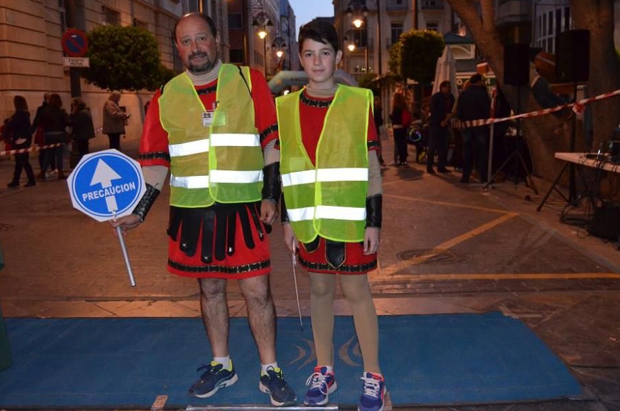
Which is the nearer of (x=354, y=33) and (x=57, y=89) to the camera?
(x=57, y=89)

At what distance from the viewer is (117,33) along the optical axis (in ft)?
63.9

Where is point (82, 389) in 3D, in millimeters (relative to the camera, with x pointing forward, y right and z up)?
(3805, -1291, -1041)

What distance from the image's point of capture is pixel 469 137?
40.2 feet

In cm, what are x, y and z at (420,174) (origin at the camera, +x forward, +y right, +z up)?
(1396, 231, 64)

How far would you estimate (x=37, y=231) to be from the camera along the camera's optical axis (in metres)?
8.54

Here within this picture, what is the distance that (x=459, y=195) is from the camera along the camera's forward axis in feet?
35.7

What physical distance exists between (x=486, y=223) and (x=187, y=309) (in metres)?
4.59

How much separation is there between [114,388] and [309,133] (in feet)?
6.04

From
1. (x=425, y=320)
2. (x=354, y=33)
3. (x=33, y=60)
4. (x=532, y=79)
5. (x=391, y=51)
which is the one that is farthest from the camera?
(x=354, y=33)

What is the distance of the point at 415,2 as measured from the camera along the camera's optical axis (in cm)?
2257

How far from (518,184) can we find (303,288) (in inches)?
284

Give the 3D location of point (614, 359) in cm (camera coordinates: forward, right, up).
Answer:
(406, 184, -93)

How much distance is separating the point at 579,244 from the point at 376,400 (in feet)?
14.8

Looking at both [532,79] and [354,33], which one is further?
[354,33]

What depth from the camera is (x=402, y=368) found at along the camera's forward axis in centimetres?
399

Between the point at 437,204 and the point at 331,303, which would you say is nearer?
the point at 331,303

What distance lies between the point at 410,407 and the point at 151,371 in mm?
1560

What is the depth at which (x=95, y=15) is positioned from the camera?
24.9m

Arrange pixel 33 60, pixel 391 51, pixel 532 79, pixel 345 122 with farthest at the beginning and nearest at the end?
pixel 391 51 > pixel 33 60 > pixel 532 79 > pixel 345 122

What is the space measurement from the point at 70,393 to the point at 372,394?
169 cm

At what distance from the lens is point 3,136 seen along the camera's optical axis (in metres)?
12.7

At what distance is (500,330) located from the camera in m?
4.54
